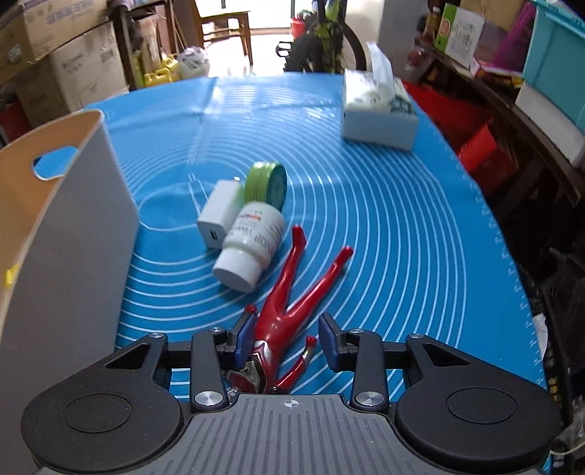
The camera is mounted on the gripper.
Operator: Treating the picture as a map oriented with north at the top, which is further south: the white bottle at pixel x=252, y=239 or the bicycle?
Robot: The white bottle
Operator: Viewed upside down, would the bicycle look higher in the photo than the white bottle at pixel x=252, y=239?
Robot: No
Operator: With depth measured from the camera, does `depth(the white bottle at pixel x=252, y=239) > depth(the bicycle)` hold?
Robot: No
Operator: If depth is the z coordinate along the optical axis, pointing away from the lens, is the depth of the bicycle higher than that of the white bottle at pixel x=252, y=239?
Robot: Yes
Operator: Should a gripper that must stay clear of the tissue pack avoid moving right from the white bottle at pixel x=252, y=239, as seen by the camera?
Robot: Yes
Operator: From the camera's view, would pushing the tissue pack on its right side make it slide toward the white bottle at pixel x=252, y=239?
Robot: Yes
